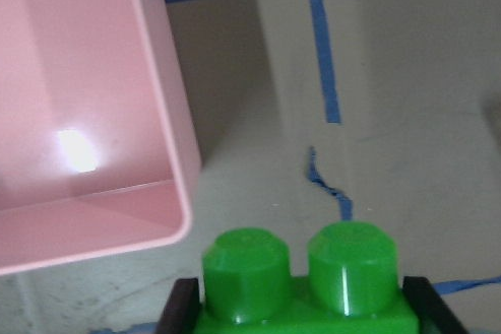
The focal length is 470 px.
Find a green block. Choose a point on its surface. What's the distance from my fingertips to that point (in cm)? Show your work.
Where the fingertips would meet: at (300, 298), depth ≈ 16.0 cm
Green block: at (342, 317), depth ≈ 13.1 cm
Ahead = object depth - fingertip depth = 13.1 - 16.0 = -2.9 cm
Right of the fingertips ≈ 1.0 cm
Down from the fingertips ≈ -0.6 cm
Distance = √(ahead² + right² + down²) = √((-2.9)² + 1.0² + (-0.6)²) = 3.1 cm
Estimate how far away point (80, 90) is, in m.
0.332
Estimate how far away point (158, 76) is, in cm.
23.0
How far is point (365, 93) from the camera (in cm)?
33.0
